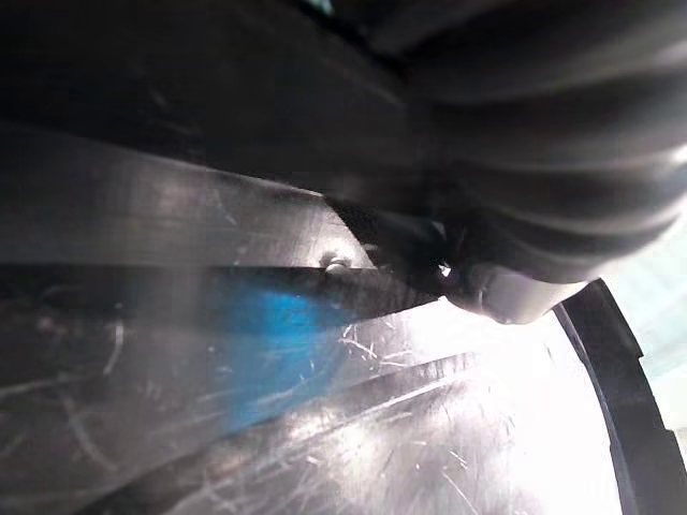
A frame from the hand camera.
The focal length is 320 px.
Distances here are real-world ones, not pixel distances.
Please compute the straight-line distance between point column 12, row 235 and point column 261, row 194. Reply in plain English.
Around 1.7 inches.

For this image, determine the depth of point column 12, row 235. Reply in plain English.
Maybe 1.9 inches.

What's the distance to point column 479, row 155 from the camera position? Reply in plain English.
Point column 479, row 155 sits about 2.4 inches away.

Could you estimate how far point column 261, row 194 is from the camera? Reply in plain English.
Its depth is about 3.0 inches.

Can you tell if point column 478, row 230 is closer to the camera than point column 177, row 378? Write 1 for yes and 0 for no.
0

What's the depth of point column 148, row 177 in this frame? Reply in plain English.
About 2.4 inches.

